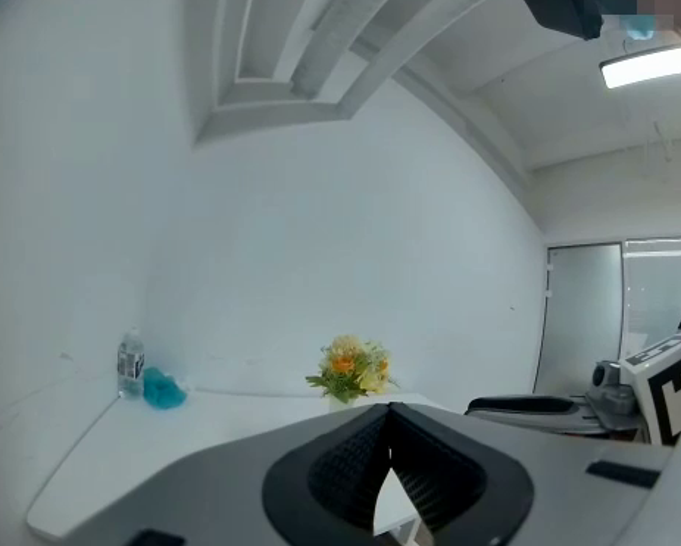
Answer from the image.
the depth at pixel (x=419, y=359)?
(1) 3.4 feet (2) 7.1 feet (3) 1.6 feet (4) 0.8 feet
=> 1
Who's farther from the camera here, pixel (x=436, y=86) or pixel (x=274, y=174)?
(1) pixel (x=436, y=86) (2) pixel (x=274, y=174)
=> 1
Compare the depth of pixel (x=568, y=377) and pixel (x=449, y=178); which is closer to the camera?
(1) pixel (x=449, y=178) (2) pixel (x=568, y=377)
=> 1
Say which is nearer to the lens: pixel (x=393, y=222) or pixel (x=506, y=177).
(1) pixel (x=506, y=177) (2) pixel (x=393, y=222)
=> 2
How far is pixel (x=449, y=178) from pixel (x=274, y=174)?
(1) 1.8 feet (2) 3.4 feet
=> 2
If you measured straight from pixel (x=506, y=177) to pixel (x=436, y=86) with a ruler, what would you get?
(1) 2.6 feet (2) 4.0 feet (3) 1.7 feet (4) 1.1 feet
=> 2
